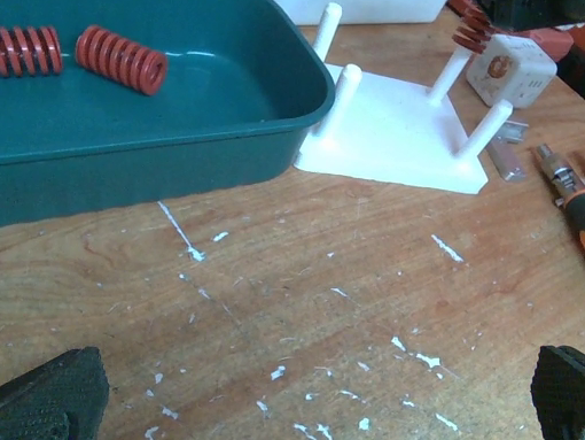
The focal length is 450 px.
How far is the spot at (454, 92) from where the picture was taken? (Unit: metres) Somewhere near 0.456 m.
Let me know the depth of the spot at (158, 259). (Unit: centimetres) About 24.5 cm.
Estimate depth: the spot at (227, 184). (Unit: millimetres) It's roughly 277 mm from the lens.
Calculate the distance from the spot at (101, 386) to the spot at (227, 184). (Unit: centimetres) It comes to 18.8 cm.
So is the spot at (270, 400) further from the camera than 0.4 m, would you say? no
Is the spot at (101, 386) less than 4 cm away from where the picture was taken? no
